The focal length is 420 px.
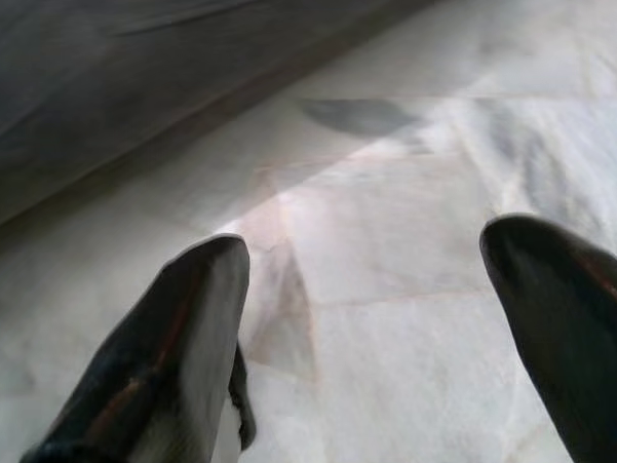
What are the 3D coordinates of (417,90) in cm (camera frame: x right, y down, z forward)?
(20.6, -26.7, 78.8)

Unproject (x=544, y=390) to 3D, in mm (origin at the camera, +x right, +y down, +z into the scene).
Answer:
(46, 31, 81)

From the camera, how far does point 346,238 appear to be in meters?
0.688

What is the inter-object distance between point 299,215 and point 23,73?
45.6 centimetres

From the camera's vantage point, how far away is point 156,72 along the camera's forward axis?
1.131 feet

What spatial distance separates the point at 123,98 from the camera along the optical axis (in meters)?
0.351

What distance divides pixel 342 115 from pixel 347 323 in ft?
1.240

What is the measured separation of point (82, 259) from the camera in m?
0.808

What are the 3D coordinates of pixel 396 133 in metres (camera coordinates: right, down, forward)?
(0.160, -0.178, 0.755)

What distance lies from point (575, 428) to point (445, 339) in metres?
0.636

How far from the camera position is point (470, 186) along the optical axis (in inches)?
28.28

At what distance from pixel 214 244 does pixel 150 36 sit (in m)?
0.295

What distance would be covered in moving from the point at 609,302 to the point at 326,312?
0.617 m

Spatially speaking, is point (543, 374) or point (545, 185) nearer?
point (543, 374)

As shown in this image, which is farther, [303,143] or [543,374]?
[303,143]

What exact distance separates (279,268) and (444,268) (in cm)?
26.9

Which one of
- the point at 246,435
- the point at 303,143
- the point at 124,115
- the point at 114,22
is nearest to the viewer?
the point at 114,22

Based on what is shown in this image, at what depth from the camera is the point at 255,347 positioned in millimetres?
658

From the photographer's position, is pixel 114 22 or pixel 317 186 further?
pixel 317 186

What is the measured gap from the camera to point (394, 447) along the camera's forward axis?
64.5 cm

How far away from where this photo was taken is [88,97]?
12.93 inches

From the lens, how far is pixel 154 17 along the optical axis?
12.11 inches

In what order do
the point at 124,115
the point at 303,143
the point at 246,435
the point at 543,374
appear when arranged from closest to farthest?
the point at 543,374
the point at 124,115
the point at 246,435
the point at 303,143
